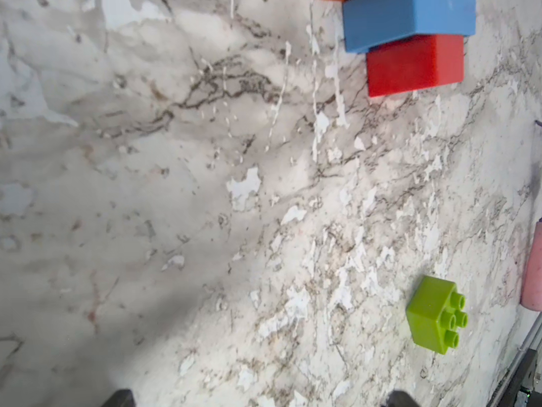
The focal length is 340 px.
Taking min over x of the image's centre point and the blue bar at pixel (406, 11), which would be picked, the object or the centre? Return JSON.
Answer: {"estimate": "the centre"}
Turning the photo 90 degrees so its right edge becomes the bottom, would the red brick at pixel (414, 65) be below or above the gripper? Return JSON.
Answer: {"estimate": "below"}
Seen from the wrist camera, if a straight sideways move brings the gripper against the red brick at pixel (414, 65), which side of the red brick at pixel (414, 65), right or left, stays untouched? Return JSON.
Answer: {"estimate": "right"}
